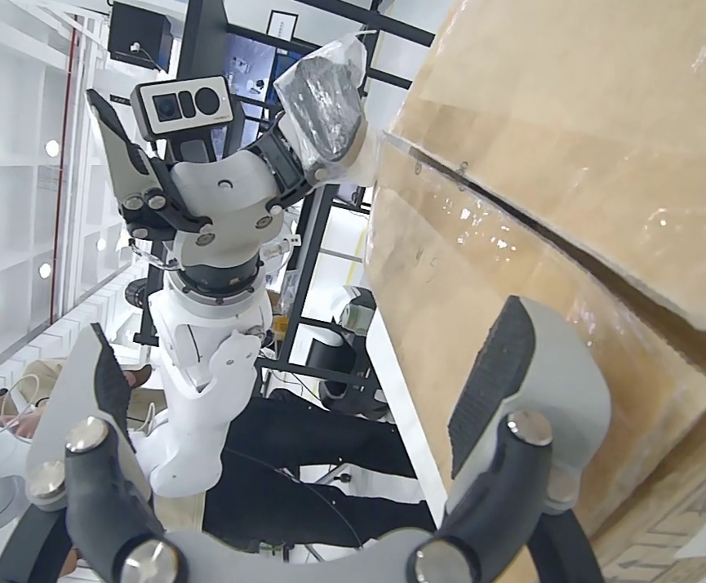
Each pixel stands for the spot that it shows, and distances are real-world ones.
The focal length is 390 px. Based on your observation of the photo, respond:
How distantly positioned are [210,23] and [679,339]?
92.5 cm

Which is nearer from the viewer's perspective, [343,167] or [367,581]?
[367,581]

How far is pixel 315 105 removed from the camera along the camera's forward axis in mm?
209

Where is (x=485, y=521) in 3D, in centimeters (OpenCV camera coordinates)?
(2.1, 3.6, 6.5)

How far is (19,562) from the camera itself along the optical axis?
6.2cm

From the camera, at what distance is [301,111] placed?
0.701 feet

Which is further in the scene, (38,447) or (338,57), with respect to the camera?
(338,57)

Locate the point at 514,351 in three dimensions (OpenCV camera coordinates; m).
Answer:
(0.034, 0.013, 0.088)

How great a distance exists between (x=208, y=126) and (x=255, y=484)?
852 millimetres

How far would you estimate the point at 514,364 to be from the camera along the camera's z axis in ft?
0.281

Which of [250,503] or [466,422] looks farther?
[250,503]

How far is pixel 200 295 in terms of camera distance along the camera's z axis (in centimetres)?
28.7

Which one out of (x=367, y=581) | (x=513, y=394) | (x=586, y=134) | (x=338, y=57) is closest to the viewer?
(x=367, y=581)

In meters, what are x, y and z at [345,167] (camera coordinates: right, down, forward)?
(-0.004, -0.067, 0.216)

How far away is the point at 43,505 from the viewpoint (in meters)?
0.067

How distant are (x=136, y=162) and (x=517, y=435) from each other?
0.589 feet

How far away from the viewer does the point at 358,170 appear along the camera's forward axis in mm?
225

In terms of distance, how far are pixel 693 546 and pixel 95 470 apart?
164 millimetres

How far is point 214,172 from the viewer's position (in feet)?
0.716

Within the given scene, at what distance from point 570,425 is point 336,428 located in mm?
1000

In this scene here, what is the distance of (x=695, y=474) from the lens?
3.92 inches

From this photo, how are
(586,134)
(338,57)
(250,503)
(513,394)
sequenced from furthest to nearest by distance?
(250,503) → (338,57) → (586,134) → (513,394)

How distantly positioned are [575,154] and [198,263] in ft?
0.680
